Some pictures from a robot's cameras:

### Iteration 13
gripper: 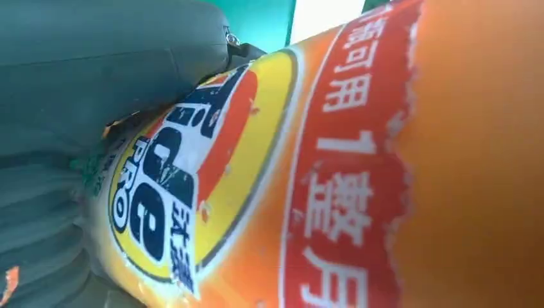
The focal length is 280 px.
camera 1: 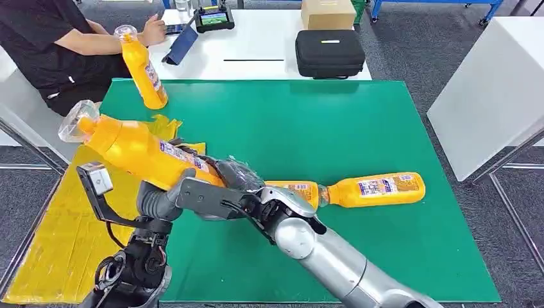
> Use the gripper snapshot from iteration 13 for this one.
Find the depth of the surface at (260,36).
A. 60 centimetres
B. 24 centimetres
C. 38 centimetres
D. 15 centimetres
A

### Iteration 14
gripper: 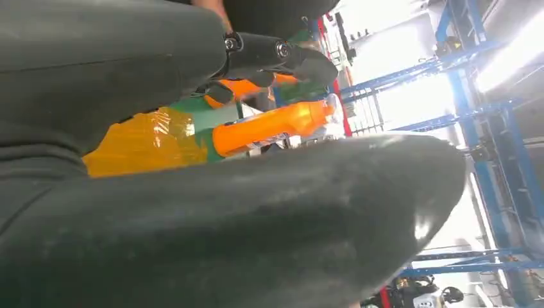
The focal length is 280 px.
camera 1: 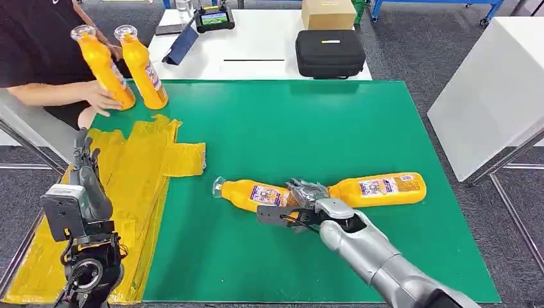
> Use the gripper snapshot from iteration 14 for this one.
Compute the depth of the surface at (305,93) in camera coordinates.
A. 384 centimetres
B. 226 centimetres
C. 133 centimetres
B
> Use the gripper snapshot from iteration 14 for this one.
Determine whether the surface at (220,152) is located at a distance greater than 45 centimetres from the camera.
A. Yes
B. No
A
